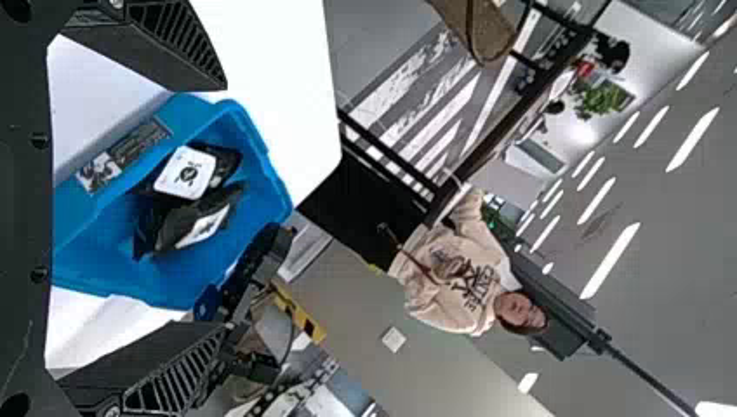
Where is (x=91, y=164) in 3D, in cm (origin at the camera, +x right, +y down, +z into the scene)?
(-26.6, -4.1, 35.7)

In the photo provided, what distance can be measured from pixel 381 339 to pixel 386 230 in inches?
41.05

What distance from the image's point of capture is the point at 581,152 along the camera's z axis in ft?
31.187

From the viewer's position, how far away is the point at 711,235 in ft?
11.369

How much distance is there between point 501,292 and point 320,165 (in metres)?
1.277

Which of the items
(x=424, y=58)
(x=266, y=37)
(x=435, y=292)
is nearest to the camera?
(x=266, y=37)

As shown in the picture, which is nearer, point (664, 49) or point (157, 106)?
point (157, 106)

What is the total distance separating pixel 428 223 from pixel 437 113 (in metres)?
2.975

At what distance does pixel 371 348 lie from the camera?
2.485m

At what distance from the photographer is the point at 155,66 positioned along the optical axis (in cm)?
13.5

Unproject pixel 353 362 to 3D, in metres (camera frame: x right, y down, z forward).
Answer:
(-0.100, 1.017, 2.455)

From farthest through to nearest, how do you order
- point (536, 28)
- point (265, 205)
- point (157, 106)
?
point (536, 28), point (265, 205), point (157, 106)

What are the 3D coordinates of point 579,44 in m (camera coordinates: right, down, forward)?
(0.995, -0.771, 1.762)

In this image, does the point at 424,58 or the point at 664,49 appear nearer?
the point at 424,58

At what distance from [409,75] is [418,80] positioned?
25.1 cm

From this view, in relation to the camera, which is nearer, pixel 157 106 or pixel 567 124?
pixel 157 106

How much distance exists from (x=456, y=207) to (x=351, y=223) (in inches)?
20.22

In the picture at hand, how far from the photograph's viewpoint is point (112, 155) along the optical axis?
0.358 metres

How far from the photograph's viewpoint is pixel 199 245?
2.015 ft

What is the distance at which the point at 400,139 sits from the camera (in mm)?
3839

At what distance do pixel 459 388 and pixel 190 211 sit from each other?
2.338 metres

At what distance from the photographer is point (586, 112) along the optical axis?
9.072 m

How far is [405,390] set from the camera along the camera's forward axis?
236.4 centimetres
